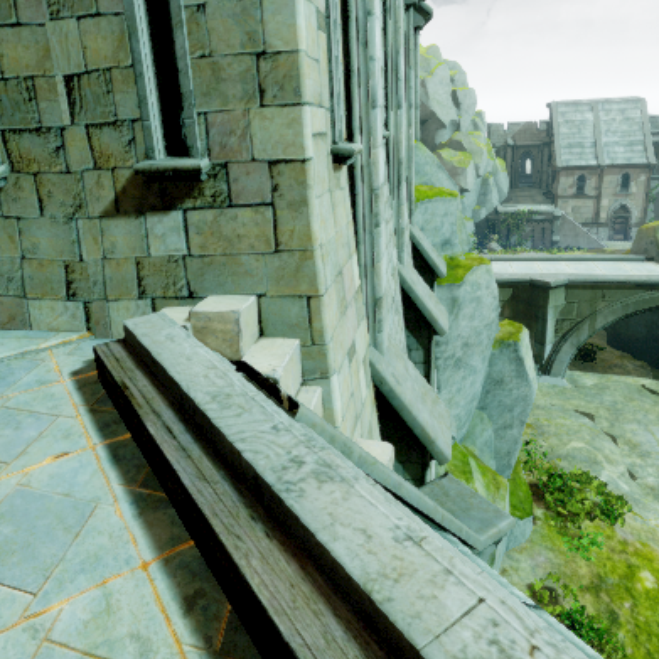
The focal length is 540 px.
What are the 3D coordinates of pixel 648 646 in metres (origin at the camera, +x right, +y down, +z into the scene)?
(6.92, 6.79, 12.40)

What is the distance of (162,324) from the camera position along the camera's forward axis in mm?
3409

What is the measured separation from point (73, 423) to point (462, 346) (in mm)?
10809

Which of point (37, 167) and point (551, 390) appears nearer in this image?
point (37, 167)

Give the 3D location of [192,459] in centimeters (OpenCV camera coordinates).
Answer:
(-56, 52, 227)

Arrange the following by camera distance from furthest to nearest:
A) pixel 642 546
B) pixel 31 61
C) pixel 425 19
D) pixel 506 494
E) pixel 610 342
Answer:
1. pixel 610 342
2. pixel 642 546
3. pixel 506 494
4. pixel 425 19
5. pixel 31 61

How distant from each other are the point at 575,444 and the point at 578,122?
4275cm

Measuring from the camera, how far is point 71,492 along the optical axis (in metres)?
2.51

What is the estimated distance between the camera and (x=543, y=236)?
51.3 metres

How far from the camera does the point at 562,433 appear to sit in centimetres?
2093

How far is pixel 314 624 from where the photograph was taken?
1550mm

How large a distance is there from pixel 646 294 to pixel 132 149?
79.5 ft

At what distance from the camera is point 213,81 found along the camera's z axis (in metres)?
3.37

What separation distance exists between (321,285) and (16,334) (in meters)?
2.47

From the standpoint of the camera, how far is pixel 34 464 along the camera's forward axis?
2731 millimetres

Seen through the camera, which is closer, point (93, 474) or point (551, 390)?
point (93, 474)

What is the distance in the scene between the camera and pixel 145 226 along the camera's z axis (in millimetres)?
3853

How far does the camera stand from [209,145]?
3.54m

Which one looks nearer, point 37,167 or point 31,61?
point 31,61

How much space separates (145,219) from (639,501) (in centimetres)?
1827

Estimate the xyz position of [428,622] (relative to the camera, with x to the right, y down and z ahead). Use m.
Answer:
(0.24, 0.71, 1.40)

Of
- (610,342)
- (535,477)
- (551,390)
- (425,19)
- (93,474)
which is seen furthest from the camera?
(610,342)

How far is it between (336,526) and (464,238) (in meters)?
13.8
